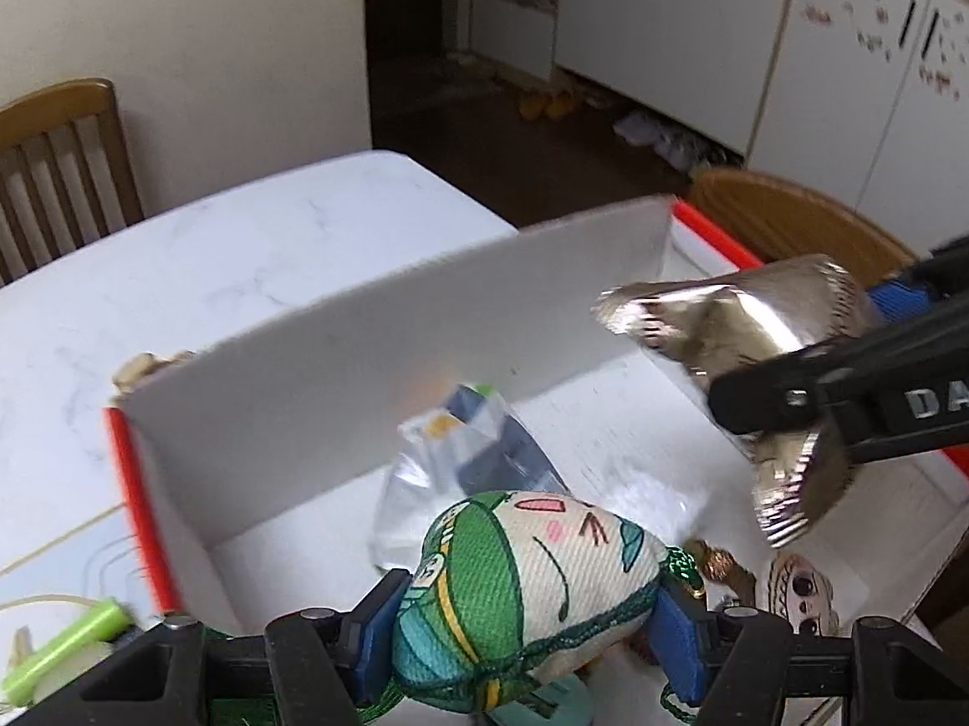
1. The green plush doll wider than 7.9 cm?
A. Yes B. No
B. No
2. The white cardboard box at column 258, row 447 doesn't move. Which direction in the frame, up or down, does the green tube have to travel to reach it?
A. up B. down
A. up
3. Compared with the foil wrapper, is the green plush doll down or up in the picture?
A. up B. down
B. down
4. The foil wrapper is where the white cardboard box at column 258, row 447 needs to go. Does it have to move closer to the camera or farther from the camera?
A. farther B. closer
B. closer
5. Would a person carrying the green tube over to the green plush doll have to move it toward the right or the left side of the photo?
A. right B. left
A. right
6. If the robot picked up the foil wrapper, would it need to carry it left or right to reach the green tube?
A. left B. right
A. left
